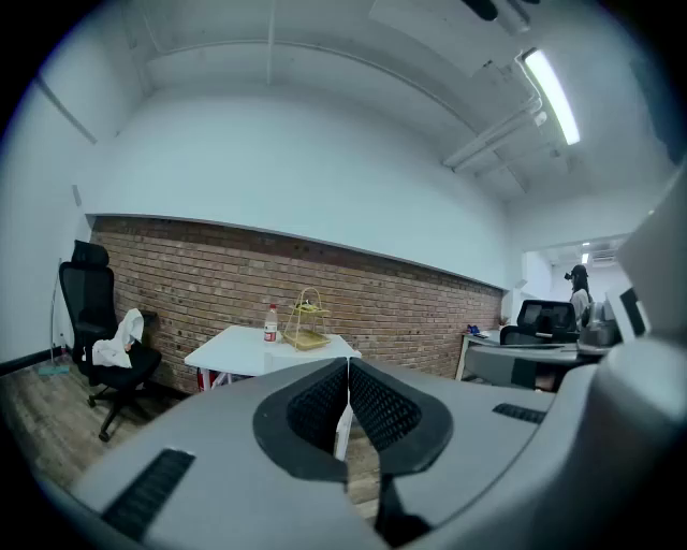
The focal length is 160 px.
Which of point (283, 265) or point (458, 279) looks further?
point (458, 279)

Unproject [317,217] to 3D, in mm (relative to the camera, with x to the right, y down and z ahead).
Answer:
(-198, -418, 1070)

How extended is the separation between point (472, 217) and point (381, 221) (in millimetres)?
1383

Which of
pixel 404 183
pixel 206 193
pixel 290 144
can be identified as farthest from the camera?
pixel 404 183

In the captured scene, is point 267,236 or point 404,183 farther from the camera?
point 404,183

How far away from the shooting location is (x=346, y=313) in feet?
4.068

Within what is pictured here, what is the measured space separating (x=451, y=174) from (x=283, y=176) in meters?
1.877

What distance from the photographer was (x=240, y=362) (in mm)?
547

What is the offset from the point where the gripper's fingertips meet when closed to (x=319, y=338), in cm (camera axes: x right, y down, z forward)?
(-17.0, 31.7, 83.8)

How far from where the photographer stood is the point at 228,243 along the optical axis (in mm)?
993

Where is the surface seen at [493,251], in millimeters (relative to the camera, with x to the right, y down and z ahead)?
(2020, -362, 1770)

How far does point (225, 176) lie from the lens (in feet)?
2.869

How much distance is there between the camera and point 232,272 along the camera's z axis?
997 millimetres

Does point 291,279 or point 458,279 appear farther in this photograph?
point 458,279

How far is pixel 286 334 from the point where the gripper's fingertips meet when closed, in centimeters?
85.6

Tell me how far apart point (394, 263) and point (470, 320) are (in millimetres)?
1374

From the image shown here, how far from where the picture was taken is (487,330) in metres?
1.888

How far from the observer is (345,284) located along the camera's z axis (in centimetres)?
124.6

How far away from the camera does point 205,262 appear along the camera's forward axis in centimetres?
93.6

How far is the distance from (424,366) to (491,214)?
2305 mm

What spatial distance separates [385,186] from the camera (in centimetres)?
125.3

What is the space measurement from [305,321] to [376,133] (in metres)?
1.817

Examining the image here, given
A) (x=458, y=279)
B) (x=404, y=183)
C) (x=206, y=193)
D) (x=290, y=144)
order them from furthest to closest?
(x=458, y=279)
(x=404, y=183)
(x=290, y=144)
(x=206, y=193)

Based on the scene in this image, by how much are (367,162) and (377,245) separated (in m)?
0.739

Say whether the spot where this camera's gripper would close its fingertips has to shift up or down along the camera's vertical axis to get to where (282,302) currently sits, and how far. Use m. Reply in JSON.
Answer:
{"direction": "down", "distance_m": 0.118}

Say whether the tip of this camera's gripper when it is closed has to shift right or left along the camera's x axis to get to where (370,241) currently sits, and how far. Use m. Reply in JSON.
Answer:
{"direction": "right", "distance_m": 0.177}

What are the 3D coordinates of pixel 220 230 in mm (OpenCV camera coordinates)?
(-901, -344, 975)
